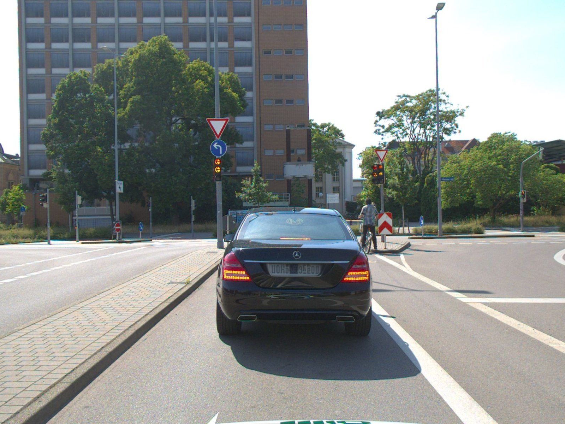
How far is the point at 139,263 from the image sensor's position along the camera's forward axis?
54.5 feet

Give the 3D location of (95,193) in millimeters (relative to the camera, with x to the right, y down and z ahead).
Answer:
(-19997, -1928, 61501)

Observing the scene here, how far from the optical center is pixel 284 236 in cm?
635

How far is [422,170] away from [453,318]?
7190 centimetres

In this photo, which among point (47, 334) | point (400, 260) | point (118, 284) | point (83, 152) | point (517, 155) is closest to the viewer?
point (47, 334)

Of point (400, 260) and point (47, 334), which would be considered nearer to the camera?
point (47, 334)

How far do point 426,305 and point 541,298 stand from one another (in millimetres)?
2310

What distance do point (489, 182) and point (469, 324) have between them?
4446 centimetres

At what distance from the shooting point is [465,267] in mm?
15241

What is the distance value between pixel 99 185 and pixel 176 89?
43.2ft

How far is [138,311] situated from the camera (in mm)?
7844

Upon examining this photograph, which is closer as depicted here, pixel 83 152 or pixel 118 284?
pixel 118 284

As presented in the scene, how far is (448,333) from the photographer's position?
7049 millimetres

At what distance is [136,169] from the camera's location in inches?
2246

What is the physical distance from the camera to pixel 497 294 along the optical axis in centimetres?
1032

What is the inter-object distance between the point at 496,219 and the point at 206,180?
95.1ft

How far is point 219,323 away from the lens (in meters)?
7.70

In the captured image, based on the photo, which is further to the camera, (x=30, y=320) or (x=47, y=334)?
(x=30, y=320)

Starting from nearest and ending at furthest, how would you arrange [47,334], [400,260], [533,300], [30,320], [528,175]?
[47,334], [30,320], [533,300], [400,260], [528,175]

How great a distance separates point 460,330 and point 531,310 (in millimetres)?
2108

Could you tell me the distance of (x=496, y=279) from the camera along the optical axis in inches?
498

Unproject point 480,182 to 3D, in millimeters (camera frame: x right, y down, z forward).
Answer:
(17261, -2469, 49458)

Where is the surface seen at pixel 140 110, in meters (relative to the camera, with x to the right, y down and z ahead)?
(-14.08, -9.56, 56.62)
